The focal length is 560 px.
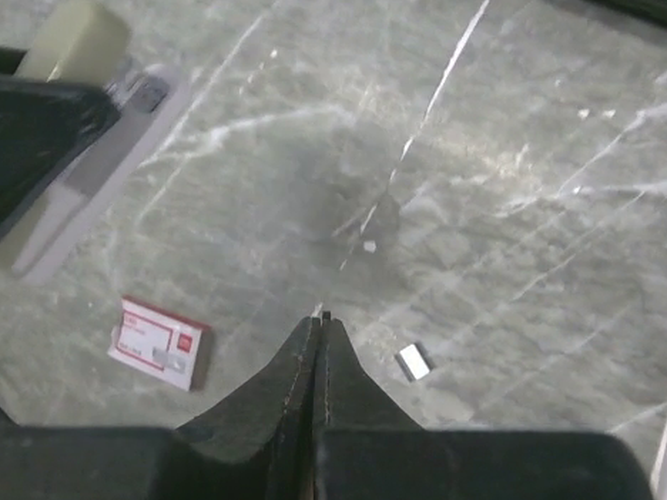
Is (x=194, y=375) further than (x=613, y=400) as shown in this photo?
Yes

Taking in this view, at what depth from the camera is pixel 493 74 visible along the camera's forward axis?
0.904 ft

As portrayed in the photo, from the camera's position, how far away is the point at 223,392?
0.337m

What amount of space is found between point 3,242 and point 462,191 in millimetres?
201

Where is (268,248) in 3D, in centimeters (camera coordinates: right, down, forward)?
(-3.8, -0.1, 32.6)

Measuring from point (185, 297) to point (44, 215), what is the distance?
155 millimetres

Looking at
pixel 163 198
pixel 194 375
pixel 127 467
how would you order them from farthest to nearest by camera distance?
1. pixel 163 198
2. pixel 194 375
3. pixel 127 467

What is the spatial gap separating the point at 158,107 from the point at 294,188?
118 mm

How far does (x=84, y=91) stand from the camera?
18.8 cm

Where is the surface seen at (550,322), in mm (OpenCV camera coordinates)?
(102, 34, 261)

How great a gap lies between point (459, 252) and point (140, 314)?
7.92 inches

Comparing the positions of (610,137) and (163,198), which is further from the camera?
(163,198)

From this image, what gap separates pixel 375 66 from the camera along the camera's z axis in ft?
0.990

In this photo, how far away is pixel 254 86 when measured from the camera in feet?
1.094

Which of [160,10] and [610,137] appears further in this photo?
[160,10]

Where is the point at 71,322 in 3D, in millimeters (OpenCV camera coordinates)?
(-183, 51, 392)

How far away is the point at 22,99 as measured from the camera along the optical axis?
0.175m

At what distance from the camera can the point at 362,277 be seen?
0.989 ft

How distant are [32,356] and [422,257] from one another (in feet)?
0.990

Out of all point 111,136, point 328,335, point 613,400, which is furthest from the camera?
point 613,400

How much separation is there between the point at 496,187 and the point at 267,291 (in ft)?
0.461

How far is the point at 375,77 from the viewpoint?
30.2 cm

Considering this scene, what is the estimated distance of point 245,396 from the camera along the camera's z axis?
9.1 cm
